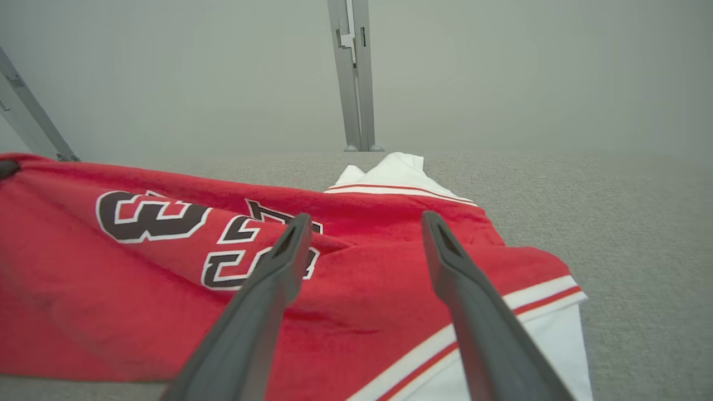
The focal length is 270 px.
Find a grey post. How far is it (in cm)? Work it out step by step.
Position in the image: (356, 72)
Edges: (337, 77), (371, 73)
Span in pixels = √((371 − 337)² + (77 − 73)²) = 34 px
Actual span ≈ 7.6 cm
Depth = focal length × actual span ÷ span in pixels = 270 × 7.6 ÷ 34 = 60.4 cm
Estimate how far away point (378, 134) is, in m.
0.68
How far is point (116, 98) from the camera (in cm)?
74.2
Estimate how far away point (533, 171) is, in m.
0.32
